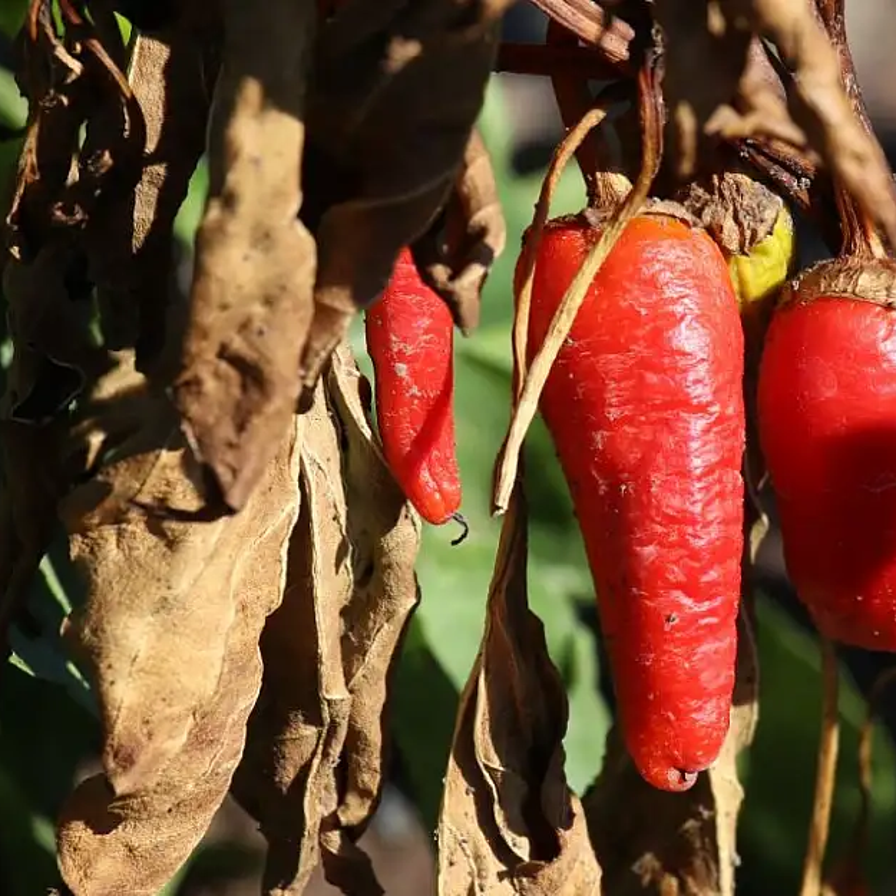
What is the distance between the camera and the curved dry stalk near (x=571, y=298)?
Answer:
About 30.7 cm
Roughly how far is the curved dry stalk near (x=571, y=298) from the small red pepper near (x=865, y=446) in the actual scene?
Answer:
About 4.8 cm
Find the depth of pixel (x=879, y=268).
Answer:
About 32.6 cm
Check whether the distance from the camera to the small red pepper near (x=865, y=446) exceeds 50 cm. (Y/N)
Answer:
N
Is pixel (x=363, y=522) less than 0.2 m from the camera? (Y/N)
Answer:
N
